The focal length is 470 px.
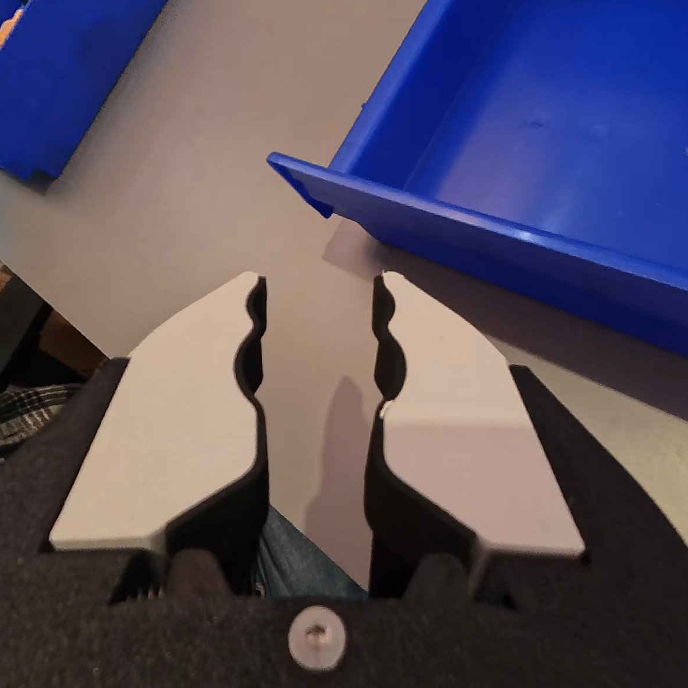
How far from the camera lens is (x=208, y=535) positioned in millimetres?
68

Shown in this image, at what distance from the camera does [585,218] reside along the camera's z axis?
0.234 m

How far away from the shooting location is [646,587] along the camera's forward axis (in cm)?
6.2

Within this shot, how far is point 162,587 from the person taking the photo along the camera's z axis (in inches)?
2.62

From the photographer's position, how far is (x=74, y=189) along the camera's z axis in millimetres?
452

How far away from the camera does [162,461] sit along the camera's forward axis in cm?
7.2

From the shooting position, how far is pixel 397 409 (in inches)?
3.32

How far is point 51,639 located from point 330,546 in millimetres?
208

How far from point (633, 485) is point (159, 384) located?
0.079 metres

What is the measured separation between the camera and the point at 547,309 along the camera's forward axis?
23.2 cm

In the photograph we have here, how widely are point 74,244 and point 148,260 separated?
111mm

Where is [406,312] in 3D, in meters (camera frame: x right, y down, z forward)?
(0.014, -0.008, 0.110)

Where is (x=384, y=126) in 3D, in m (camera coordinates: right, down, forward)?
(0.020, -0.118, 0.246)

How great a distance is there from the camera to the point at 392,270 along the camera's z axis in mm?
274

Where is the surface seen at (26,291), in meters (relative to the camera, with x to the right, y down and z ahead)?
(-0.370, -0.063, 0.522)
